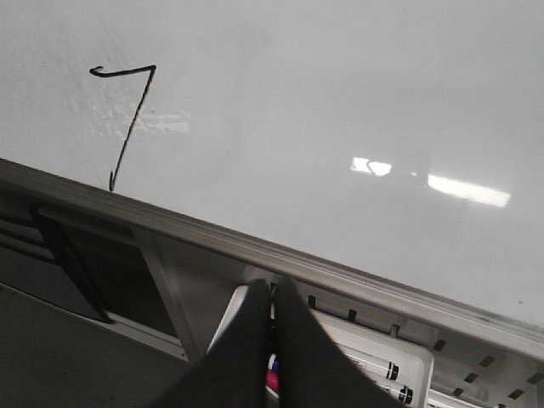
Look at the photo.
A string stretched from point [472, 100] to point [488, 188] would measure 5 centimetres.
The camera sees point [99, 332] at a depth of 114 centimetres.
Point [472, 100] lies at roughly 24 centimetres from the camera.
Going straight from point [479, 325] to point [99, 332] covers 111 centimetres.
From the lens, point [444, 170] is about 25 centimetres away.
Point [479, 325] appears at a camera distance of 25 centimetres.
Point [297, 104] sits 27 centimetres from the camera.
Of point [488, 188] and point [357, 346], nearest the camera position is point [488, 188].
